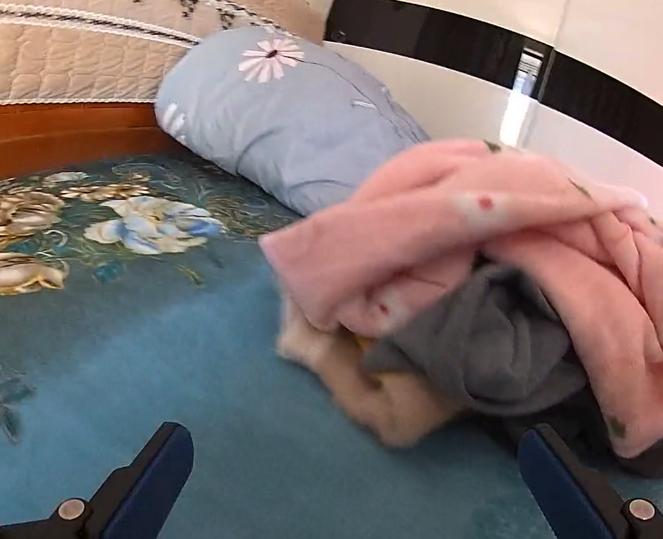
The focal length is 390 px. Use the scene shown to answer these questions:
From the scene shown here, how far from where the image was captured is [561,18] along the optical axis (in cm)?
124.9

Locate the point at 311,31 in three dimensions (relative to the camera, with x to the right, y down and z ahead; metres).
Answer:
(-0.086, -0.892, 1.259)

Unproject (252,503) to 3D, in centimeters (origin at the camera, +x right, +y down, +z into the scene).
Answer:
(-4.0, 11.2, 16.2)

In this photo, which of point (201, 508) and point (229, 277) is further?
point (229, 277)

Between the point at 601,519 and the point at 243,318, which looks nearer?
the point at 601,519

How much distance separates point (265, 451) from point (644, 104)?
6.492ft

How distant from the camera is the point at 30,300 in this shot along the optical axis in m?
0.23

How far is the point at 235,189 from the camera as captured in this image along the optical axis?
60.7 cm

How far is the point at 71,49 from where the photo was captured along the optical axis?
51.2 centimetres

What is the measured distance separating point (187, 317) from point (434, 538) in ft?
0.74

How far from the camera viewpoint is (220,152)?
0.71m

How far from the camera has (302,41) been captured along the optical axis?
0.74 meters

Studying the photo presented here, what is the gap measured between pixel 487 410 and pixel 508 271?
0.261ft

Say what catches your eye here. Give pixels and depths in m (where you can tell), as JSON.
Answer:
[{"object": "pale blue flowered pillow", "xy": [279, 113], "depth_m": 0.666}, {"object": "quilted beige headboard", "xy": [7, 50]}, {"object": "teal flowered bedspread", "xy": [38, 323], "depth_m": 0.216}]

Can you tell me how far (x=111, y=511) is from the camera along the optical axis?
0.06 metres

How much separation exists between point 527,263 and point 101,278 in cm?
32.3

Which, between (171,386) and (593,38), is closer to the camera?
(171,386)

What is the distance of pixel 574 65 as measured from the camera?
4.287 feet
